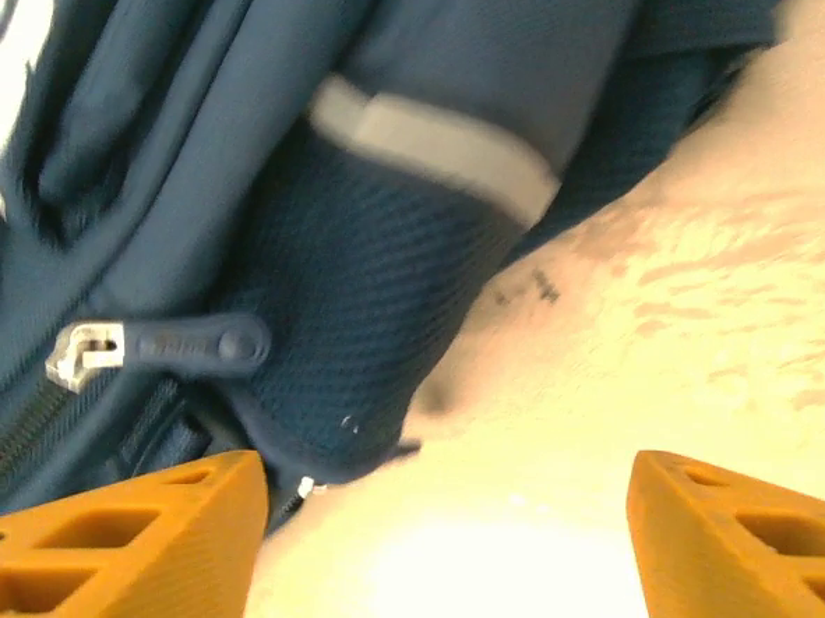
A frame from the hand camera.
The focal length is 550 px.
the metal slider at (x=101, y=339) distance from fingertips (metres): 0.082
